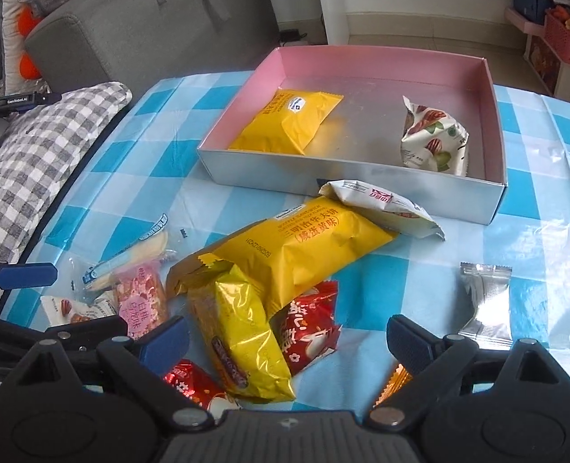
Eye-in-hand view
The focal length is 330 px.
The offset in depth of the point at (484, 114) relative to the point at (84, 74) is -17.8 cm.
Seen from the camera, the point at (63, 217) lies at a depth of 34.8 cm.
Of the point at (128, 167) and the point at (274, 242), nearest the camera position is the point at (274, 242).
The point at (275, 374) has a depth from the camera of 16.8 cm.
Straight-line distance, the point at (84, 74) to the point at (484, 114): 59.4 cm.
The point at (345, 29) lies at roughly 103.5 cm from the camera.
